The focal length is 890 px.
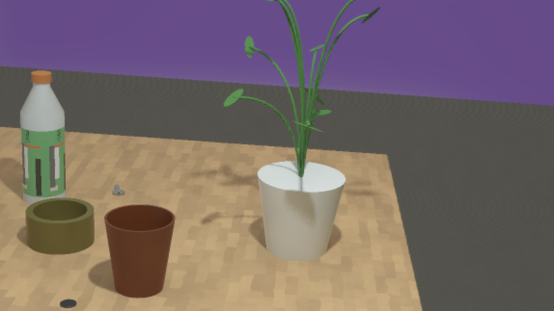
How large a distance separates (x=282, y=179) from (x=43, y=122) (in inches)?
15.32

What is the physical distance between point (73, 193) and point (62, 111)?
0.153 meters

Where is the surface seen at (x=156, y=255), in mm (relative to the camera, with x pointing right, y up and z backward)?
(-152, -127, -1127)

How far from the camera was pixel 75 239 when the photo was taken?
125.4 centimetres

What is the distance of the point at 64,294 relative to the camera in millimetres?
1144

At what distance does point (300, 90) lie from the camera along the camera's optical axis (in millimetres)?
1236

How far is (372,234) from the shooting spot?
1382 millimetres

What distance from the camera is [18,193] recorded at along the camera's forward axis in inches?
57.34

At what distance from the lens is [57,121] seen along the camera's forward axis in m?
1.380

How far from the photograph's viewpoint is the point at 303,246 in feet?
4.151

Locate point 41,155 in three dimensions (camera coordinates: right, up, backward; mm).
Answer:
(-365, 0, -1383)

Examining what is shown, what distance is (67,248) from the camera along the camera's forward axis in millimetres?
1251

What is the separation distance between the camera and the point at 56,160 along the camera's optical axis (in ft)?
4.586

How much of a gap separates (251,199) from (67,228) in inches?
13.88

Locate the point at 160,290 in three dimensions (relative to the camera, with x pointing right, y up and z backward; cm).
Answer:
(-15.2, -17.7, -116.3)
